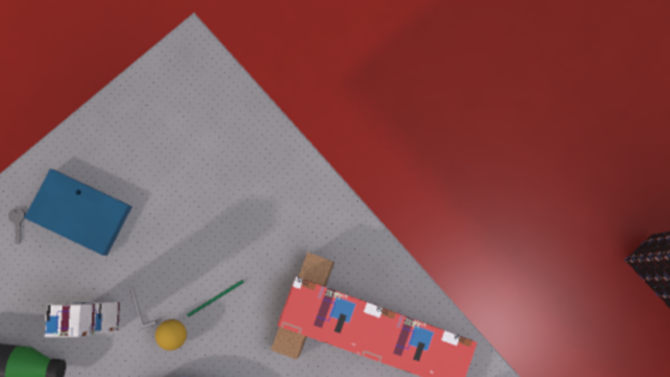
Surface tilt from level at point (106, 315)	90 degrees
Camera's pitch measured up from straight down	8 degrees
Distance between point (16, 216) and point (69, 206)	7.9 centimeters
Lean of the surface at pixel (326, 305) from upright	79 degrees
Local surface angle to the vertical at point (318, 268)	90 degrees
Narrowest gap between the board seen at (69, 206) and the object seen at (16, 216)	0.7 centimeters
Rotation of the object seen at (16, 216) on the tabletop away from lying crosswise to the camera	86 degrees
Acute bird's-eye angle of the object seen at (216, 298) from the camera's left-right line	32 degrees
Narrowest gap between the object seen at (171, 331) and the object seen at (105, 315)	5.5 centimeters
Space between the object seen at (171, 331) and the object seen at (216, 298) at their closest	1.2 centimeters
